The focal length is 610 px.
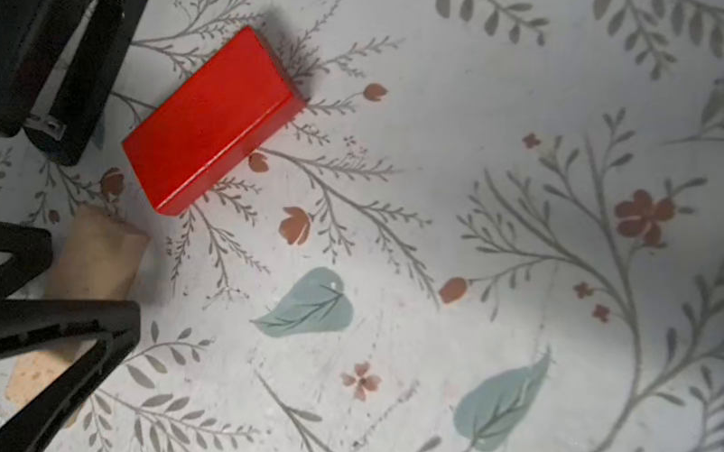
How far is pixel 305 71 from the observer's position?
0.20m

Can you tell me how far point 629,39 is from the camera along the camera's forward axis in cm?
17.8

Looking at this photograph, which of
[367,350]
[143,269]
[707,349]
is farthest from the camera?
[143,269]

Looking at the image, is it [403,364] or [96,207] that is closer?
[403,364]

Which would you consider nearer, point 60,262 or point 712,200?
point 712,200

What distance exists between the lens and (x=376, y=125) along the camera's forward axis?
0.638 feet

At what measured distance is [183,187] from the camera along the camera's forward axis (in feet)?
0.64

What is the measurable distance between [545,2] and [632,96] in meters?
0.03

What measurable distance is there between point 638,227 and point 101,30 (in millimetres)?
186

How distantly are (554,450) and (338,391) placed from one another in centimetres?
6.1

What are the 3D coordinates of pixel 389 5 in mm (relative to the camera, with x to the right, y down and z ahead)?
(7, -66, 197)

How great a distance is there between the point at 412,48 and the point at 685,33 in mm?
71

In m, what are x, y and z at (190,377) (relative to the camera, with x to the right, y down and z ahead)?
(-0.061, 0.049, 0.205)

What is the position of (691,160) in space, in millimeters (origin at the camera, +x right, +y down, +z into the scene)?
(82, -16, 173)

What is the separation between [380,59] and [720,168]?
0.09m

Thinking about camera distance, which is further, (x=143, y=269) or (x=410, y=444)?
(x=143, y=269)

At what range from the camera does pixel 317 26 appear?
20.3 cm

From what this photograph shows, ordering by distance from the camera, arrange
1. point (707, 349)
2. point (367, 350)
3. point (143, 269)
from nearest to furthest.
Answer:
point (707, 349), point (367, 350), point (143, 269)

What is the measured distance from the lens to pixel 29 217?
231mm

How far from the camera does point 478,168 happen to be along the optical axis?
0.19 m

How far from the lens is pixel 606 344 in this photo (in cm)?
17.4

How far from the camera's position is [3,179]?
23.6cm

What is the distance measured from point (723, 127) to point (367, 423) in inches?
4.73
